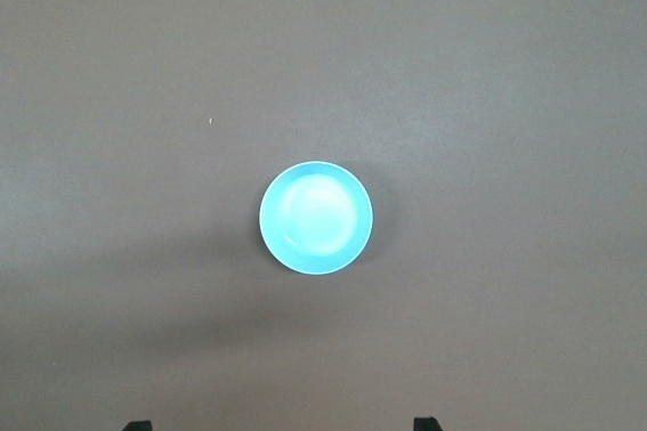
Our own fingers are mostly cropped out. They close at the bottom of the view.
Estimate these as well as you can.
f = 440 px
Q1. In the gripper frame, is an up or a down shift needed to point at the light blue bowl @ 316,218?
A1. up

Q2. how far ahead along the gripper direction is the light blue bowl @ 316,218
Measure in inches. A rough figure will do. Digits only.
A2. 14

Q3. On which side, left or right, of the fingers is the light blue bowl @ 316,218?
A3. right

